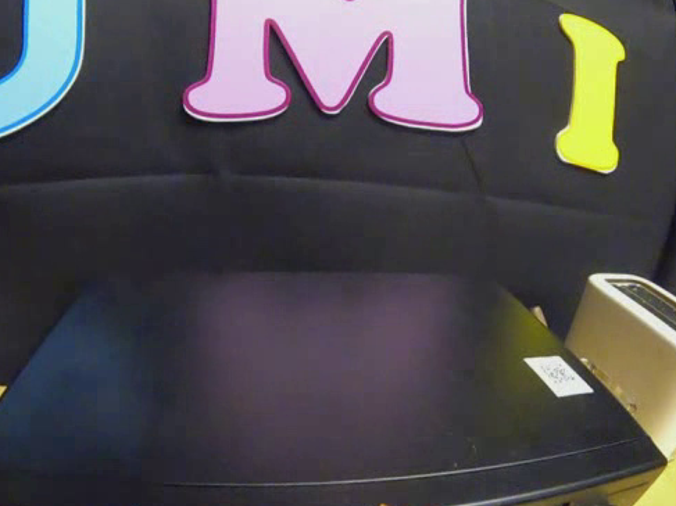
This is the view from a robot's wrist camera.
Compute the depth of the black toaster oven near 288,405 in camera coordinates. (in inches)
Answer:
7.2 in
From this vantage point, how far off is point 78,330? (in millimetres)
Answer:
223 mm
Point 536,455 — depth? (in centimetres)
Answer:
16.1 cm
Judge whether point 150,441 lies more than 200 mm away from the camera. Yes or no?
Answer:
no
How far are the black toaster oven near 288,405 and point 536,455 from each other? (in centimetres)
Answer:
11.2 cm
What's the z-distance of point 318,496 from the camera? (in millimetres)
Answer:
134 mm
